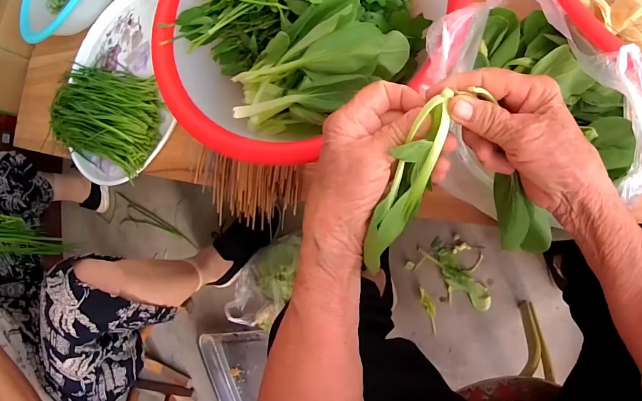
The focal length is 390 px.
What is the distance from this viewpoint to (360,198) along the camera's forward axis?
249 mm

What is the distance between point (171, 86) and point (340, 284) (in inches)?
11.74

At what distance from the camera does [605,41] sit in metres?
0.275

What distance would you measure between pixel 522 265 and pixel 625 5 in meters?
0.515

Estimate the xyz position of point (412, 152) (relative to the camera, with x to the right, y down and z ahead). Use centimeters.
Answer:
(5.8, -3.1, 24.2)

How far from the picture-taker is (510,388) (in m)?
0.429

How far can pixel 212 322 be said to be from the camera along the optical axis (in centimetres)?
90.2

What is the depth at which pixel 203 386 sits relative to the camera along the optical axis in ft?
3.012

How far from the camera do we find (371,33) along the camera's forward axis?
1.119 feet

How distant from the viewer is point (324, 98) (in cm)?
36.1

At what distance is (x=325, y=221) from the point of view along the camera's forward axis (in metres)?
0.254

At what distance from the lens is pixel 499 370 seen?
2.204ft

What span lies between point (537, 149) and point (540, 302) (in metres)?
0.579

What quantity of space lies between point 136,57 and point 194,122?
1.102 ft

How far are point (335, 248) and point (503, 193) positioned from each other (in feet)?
0.433

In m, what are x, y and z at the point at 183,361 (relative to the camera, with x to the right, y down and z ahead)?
(-0.384, 0.416, 0.928)

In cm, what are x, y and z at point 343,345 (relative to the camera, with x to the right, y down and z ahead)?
(1.3, 10.8, 27.8)
